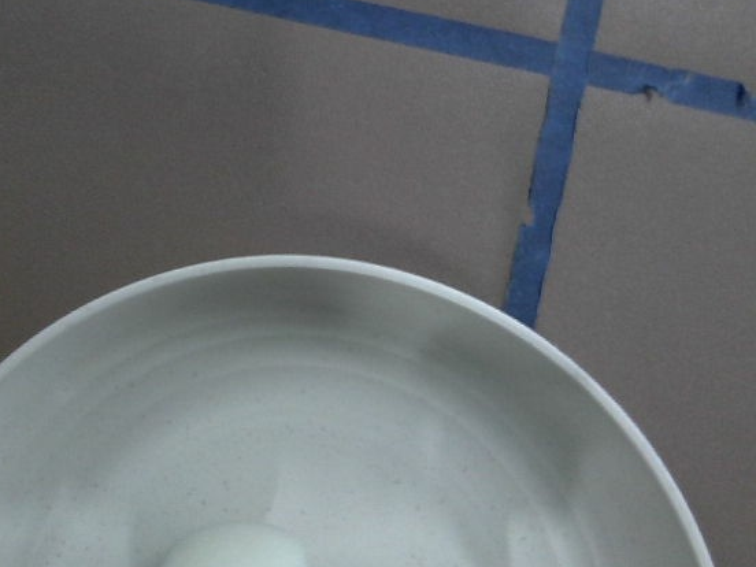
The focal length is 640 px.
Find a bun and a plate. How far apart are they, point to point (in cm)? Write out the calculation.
Bun: at (229, 555), depth ≈ 16.5 cm
Plate: at (291, 374), depth ≈ 16.9 cm
Difference in the image plane ≈ 4.9 cm
Depth difference = 16.9 - 16.5 = 0.4 cm
Total distance = √(difference in the image plane² + depth difference²) = √(4.9² + 0.4²) = 4.9 cm
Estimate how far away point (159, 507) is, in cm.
16.8
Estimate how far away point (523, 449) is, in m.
0.163
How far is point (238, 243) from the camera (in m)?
0.177
